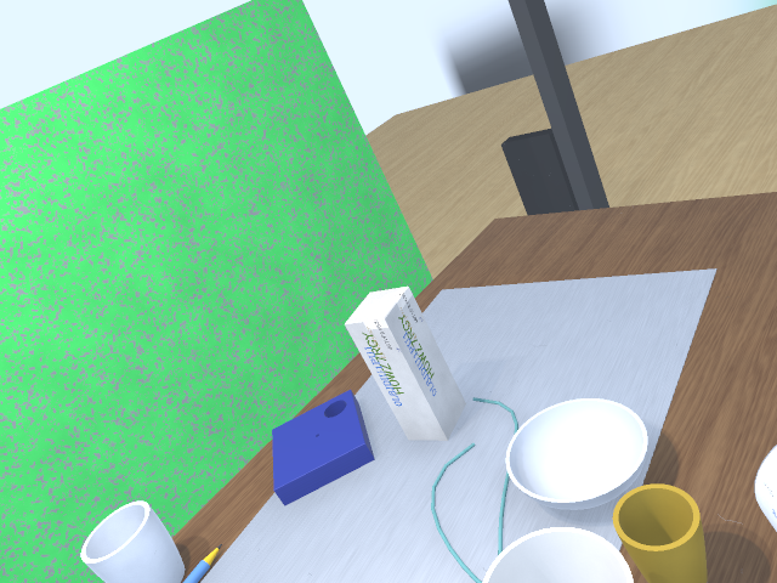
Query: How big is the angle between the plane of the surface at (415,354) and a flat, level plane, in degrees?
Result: about 90°
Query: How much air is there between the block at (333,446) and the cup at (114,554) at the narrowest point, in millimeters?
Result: about 103 millimetres
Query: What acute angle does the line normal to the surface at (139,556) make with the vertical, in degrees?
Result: about 87°
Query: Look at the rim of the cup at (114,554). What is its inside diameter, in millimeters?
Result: about 59 millimetres
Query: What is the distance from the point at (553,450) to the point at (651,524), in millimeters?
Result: about 123 millimetres
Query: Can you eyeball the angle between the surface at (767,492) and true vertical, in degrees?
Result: about 21°
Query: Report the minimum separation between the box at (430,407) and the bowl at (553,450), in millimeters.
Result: about 88 millimetres
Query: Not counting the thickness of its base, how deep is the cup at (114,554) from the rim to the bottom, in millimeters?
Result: about 66 millimetres
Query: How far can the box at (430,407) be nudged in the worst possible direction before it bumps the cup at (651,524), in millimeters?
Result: about 214 millimetres
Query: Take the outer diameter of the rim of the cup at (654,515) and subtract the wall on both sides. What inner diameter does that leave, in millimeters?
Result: about 41 millimetres
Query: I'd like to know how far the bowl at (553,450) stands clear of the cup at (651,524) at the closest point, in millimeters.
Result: about 30 millimetres
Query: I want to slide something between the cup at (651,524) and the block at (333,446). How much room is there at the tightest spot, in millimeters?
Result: about 274 millimetres
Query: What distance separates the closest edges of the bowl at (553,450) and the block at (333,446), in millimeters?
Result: about 158 millimetres
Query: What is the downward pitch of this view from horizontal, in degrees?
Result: about 23°
